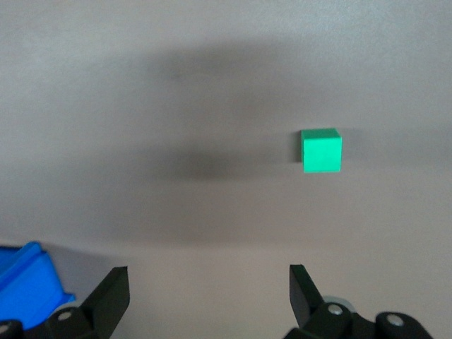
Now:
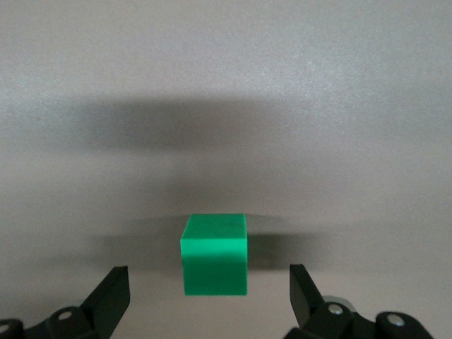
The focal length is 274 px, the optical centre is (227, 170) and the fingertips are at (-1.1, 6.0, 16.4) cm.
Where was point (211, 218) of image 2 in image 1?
[316, 131]
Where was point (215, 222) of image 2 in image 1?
[319, 132]
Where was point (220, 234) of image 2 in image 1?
[326, 137]
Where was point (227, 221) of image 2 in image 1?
[325, 131]
